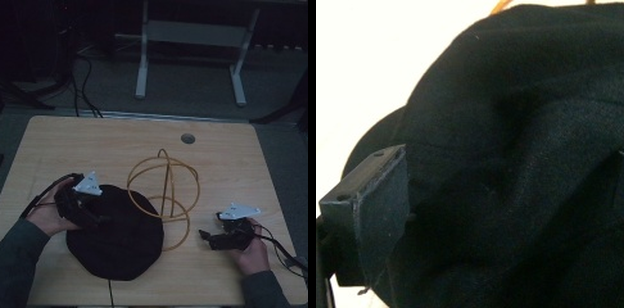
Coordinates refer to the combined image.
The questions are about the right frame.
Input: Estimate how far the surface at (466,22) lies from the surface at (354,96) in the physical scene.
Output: 11.7 cm
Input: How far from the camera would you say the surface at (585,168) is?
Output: 10.1 cm
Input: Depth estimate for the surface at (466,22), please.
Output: 24.8 cm
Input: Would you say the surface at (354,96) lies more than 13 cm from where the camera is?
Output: yes
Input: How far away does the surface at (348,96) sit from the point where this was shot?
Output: 23.5 cm
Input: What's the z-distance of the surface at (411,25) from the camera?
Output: 25.4 cm
